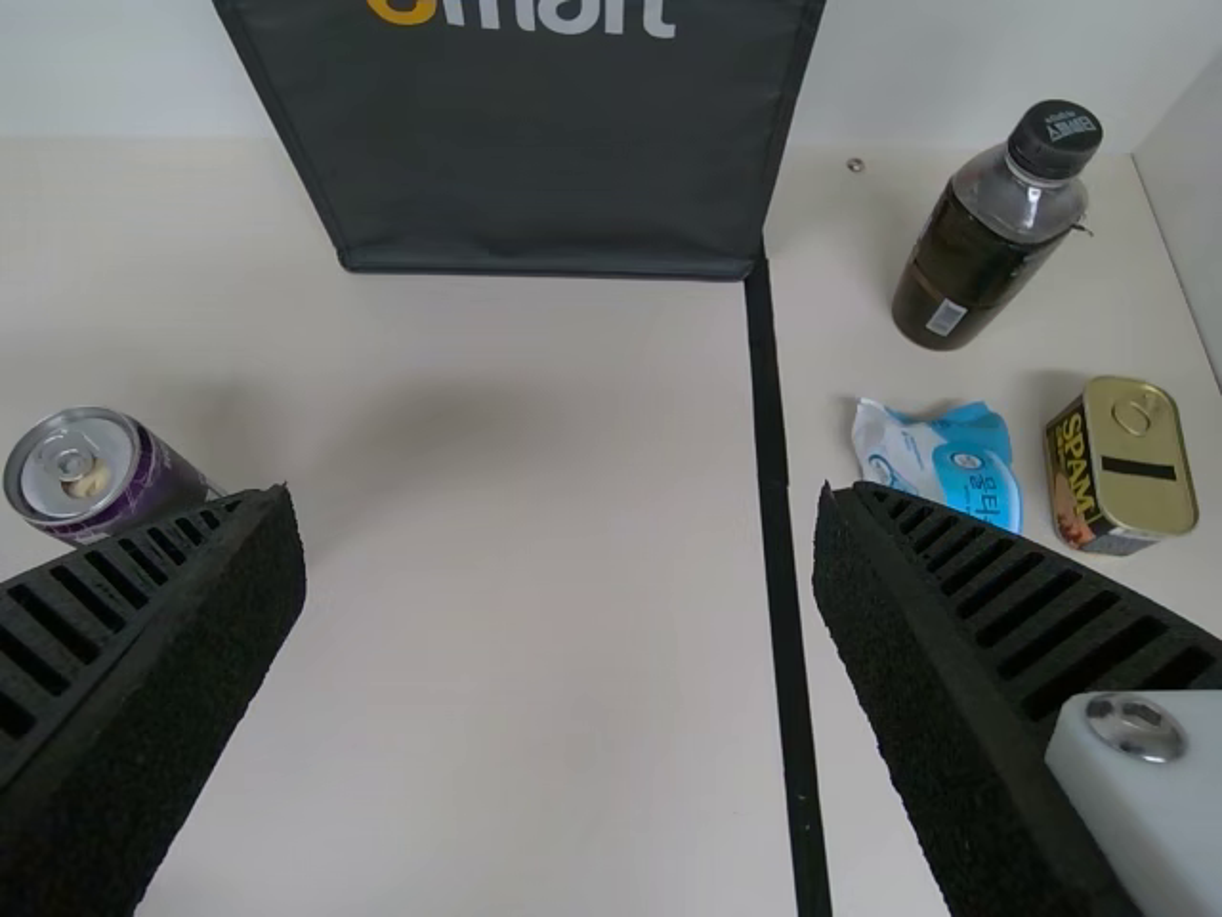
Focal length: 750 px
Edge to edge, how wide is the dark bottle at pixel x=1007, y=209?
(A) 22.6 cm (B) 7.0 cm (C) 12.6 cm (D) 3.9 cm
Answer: (B)
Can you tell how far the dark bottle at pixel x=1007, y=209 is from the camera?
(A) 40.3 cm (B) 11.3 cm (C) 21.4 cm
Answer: (A)
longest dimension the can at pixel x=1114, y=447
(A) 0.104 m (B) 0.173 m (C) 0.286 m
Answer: (A)
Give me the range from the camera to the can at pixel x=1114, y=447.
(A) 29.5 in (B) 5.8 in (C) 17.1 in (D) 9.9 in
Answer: (C)
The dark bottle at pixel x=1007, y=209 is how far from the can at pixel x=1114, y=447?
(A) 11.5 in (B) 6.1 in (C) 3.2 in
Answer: (B)
